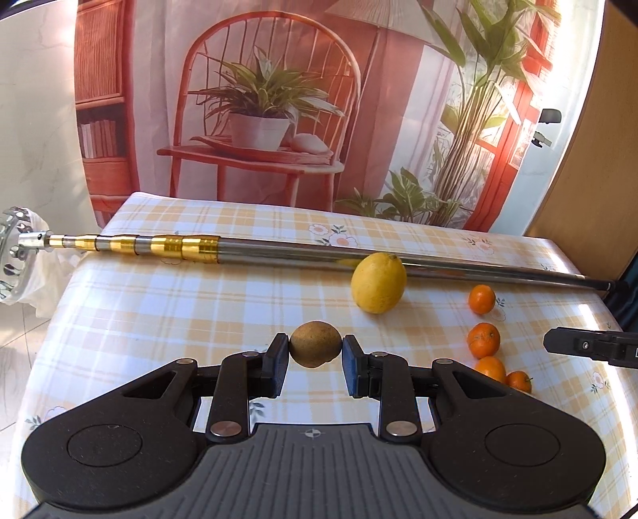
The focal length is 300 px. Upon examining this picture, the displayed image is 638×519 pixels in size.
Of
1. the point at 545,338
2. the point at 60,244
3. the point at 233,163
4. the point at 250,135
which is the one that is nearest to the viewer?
the point at 545,338

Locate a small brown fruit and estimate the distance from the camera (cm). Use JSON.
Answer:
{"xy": [315, 343], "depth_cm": 13.2}

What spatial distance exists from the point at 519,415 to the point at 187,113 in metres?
0.75

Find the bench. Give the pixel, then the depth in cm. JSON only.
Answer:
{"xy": [160, 319], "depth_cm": 25.3}

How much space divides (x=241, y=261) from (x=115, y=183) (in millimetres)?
626

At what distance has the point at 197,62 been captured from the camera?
1.647ft

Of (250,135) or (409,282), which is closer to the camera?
(409,282)

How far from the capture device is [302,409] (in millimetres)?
218

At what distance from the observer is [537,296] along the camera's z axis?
0.38 metres

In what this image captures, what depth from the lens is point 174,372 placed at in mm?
85

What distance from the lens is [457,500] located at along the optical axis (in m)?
0.04

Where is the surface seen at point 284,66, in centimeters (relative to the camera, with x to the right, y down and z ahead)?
(-6.1, -43.4, 53.0)

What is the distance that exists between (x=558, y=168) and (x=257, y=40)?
0.77m

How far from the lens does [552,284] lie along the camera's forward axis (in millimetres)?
398

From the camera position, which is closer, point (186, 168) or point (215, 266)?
point (215, 266)

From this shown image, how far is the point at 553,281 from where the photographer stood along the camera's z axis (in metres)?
0.40

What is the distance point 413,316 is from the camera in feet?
1.03

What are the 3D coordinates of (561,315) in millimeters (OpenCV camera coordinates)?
(404, 74, 356)

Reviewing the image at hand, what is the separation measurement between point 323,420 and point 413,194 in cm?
67.8
